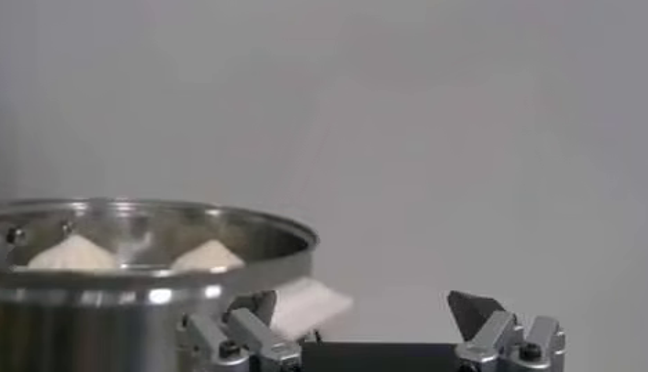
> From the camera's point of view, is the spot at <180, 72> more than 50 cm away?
Yes
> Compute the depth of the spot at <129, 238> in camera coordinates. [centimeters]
Around 47.8 cm
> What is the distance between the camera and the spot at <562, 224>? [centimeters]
Around 51.2 cm
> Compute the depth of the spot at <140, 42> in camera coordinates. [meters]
Around 0.865 m
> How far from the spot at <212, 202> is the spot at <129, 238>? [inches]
Around 11.9 in
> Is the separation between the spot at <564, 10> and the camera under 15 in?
No
